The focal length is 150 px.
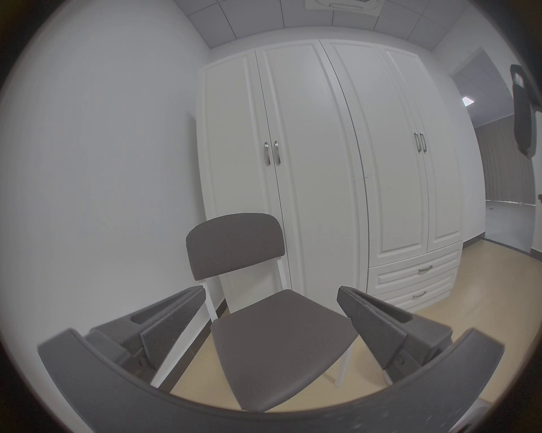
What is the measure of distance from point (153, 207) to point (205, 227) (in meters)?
0.404

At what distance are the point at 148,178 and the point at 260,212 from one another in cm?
60.6

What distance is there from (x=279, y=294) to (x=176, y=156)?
3.286 ft

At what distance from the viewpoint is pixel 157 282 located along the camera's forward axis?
22.20 inches

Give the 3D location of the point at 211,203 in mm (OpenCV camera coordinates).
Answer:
(-304, -68, 721)

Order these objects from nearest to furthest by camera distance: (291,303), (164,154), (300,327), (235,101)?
(300,327) → (291,303) → (235,101) → (164,154)

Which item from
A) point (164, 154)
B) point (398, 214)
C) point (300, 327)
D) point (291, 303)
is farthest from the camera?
point (164, 154)

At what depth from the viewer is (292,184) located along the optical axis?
64.3cm

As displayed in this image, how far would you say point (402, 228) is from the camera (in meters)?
0.575

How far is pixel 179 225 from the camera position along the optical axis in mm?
795

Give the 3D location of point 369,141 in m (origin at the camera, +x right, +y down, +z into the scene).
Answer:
(0.462, -0.354, 0.556)

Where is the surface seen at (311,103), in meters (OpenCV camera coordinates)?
(0.193, -0.547, 0.576)

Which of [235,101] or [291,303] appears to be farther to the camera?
[235,101]

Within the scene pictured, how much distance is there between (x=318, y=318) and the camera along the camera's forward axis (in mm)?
407

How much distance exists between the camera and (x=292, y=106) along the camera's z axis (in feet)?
1.946

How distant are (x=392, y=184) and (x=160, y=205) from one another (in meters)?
1.175

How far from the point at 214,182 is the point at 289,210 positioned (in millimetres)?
402

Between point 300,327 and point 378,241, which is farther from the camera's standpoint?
point 378,241

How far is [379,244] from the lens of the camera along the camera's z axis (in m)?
0.606

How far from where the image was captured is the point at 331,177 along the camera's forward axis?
24.02 inches

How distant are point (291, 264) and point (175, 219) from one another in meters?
0.698

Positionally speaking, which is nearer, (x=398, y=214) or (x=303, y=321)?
(x=303, y=321)

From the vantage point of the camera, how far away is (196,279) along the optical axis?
0.450 m
